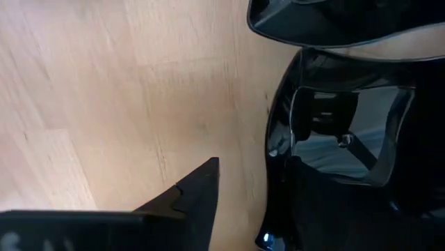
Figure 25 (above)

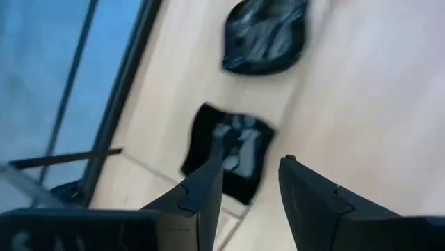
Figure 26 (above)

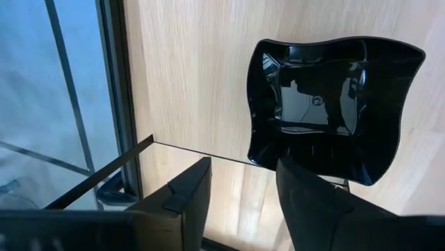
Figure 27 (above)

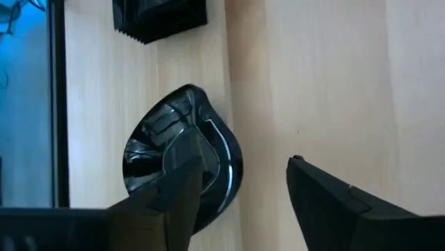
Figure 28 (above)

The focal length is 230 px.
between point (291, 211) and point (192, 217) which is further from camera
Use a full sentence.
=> Of point (291, 211) and point (192, 217), the one with the larger depth is point (291, 211).
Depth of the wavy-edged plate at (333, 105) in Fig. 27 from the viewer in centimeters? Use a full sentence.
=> In camera coordinates, the wavy-edged plate at (333, 105) in Fig. 27 has a depth of 18.2 cm.
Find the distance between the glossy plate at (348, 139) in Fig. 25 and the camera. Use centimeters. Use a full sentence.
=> Relative to the camera, the glossy plate at (348, 139) in Fig. 25 sits at a depth of 10.9 cm.
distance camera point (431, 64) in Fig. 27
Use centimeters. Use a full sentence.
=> Point (431, 64) in Fig. 27 has a depth from the camera of 18.2 cm.
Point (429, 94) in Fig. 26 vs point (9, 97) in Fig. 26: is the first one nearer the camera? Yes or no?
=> Yes
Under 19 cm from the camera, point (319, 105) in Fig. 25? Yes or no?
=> Yes
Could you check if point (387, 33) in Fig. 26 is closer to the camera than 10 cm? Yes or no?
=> No
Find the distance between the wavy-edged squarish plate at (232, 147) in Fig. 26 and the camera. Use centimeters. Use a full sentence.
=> The range from the camera to the wavy-edged squarish plate at (232, 147) in Fig. 26 is 27.9 cm.
